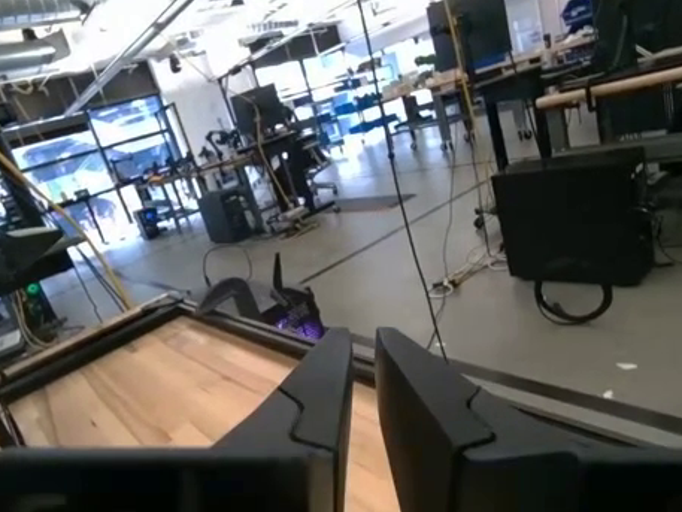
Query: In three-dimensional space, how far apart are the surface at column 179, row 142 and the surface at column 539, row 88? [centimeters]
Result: My estimate is 409.3 cm.
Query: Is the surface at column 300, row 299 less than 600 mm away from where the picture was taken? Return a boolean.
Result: false
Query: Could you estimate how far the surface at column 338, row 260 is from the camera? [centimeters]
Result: Roughly 373.8 cm.
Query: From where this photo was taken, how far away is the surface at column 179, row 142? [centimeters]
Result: That's 554.2 cm.
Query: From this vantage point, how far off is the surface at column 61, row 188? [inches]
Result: Estimated at 204.4 in.
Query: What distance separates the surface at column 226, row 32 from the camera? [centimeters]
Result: It's 545.9 cm away.
